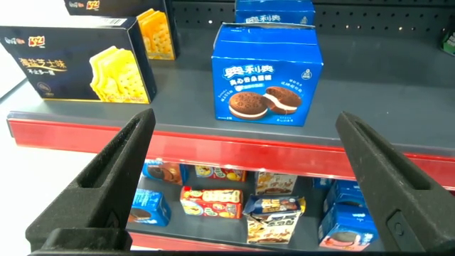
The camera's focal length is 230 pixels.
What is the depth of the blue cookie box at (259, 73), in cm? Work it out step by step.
Physical span: about 10.2 cm
Edges: (213, 72), (319, 75)
Span in the image = sqrt((319 - 213)^2 + (75 - 72)^2) = 106 px
Distance = focal length * physical span / span in the image = 230 * 10.2 / 106 = 22.1 cm
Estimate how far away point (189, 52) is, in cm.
37.5
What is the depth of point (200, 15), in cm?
41.8
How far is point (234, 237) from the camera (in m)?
0.547
